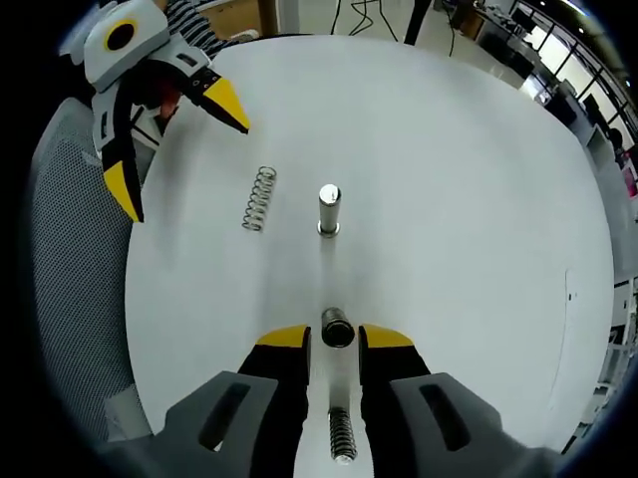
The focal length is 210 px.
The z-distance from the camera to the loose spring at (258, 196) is 170 millimetres.
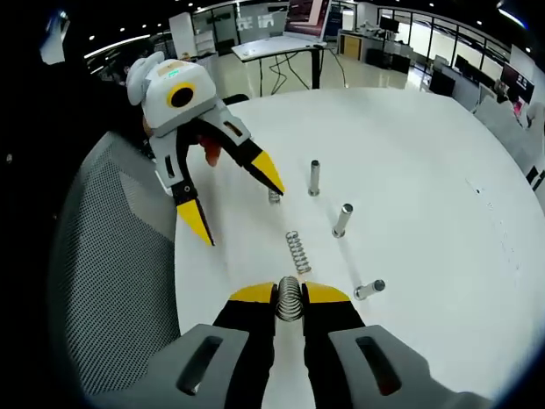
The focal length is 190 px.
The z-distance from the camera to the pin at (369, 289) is 141 millimetres.
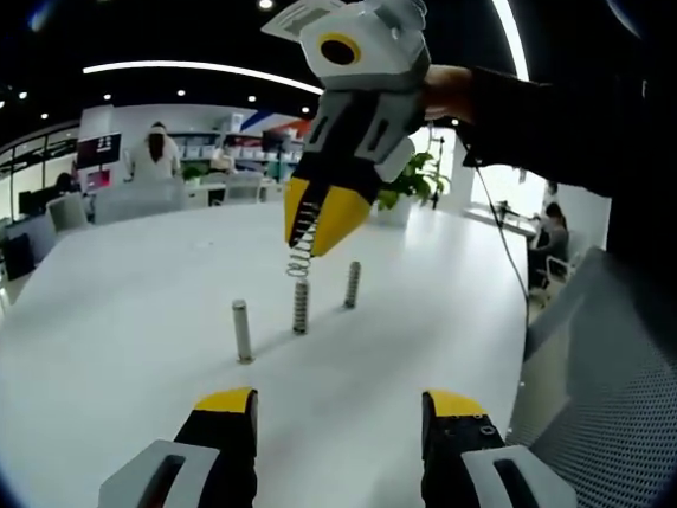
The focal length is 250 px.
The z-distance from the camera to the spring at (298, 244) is 172 millimetres.
